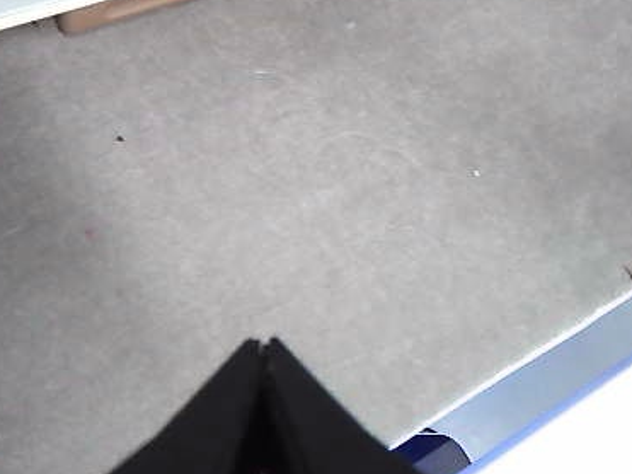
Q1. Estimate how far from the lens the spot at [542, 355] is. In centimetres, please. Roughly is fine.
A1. 39 cm

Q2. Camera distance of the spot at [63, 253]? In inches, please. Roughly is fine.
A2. 13 in

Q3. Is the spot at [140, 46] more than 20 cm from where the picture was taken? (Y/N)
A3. Y

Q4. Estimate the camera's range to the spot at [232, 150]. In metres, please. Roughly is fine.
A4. 0.38 m

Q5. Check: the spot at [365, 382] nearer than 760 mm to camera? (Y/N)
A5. Y

